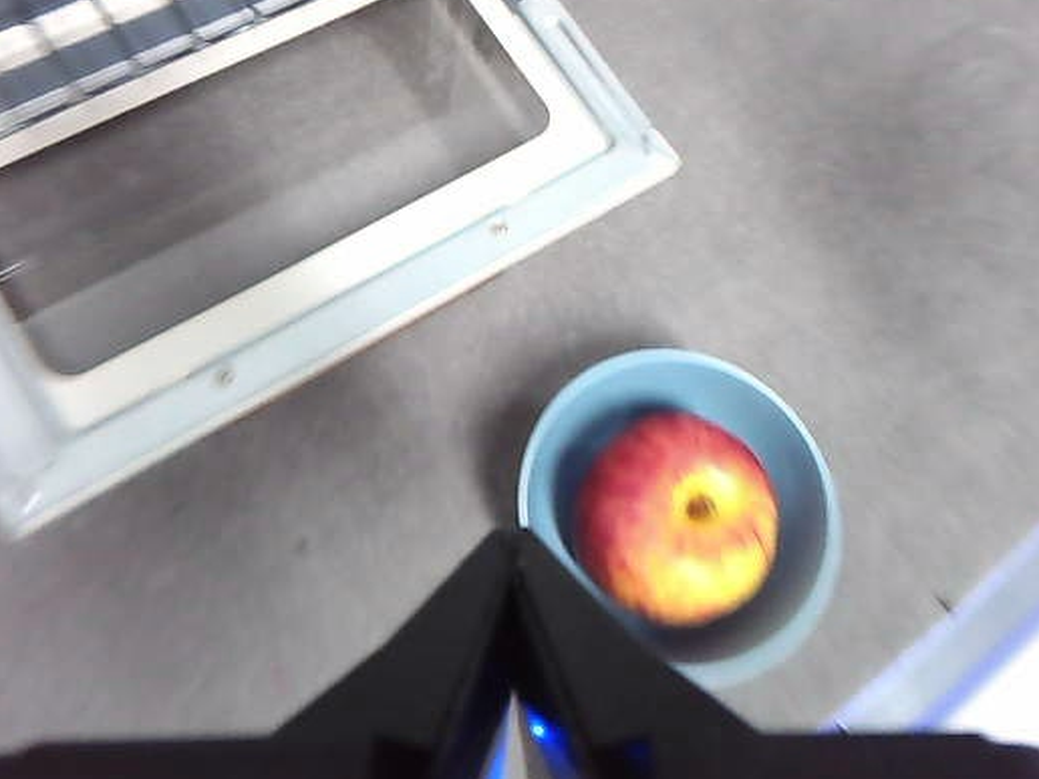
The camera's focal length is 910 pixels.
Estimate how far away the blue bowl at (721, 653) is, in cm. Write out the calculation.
Real size ≈ 12.1 cm
Edge pixels: (571, 383), (815, 623)
Size in the image = √((815 - 571)² + (623 - 383)²) = 342 px
Depth = focal length · real size / size in the image = 910 · 12.1 / 342 = 32.2 cm
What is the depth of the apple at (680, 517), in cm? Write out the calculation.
Real size ≈ 7.4 cm
Edge pixels: (634, 611), (724, 431)
Size in the image = √((724 - 634)² + (611 - 431)²) = 201 px
Depth = focal length · real size / size in the image = 910 · 7.4 / 201 = 33.5 cm
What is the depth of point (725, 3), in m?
0.468
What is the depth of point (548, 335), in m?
0.404
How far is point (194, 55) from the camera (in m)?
0.367
